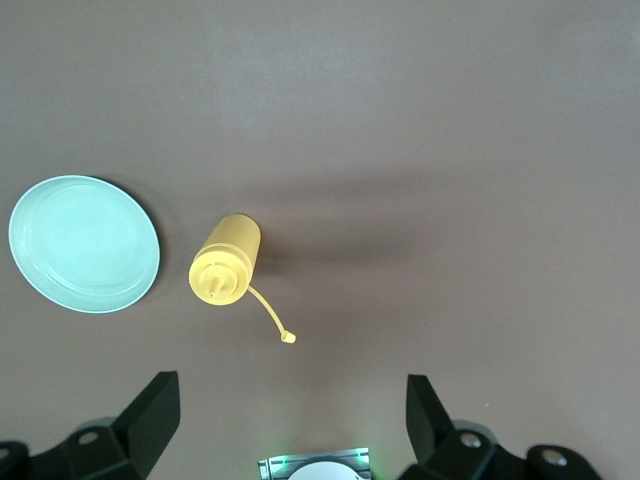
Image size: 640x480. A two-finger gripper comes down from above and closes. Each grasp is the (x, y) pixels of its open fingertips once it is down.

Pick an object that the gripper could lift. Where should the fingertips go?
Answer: [[185, 255], [256, 289]]

